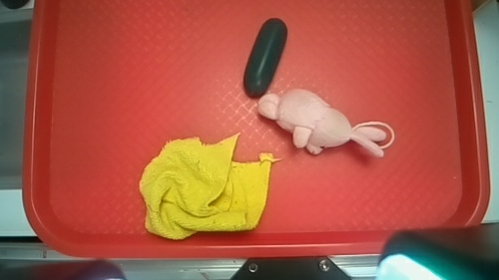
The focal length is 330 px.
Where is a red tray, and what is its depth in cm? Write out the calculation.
Location: (137, 31)
Edges: (27, 95), (479, 91)
Size in the image = sqrt((479 - 27)^2 + (95 - 91)^2) = 452 px
Physical size ≈ 42.1 cm
Distance = focal length * physical size / size in the image = 330 * 42.1 / 452 = 30.7 cm
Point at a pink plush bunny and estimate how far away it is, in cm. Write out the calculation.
Location: (315, 120)
Edges: (308, 151), (332, 107)
Size in the image = sqrt((332 - 308)^2 + (151 - 107)^2) = 50 px
Physical size ≈ 4.3 cm
Distance = focal length * physical size / size in the image = 330 * 4.3 / 50 = 28.4 cm
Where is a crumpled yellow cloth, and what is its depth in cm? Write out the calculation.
Location: (204, 188)
Edges: (140, 194), (268, 179)
Size in the image = sqrt((268 - 140)^2 + (194 - 179)^2) = 129 px
Physical size ≈ 11.3 cm
Distance = focal length * physical size / size in the image = 330 * 11.3 / 129 = 28.9 cm
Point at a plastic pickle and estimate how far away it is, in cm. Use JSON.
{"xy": [265, 58], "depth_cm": 29.5}
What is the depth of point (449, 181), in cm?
30.3
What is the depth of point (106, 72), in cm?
30.7
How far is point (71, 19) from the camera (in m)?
0.312
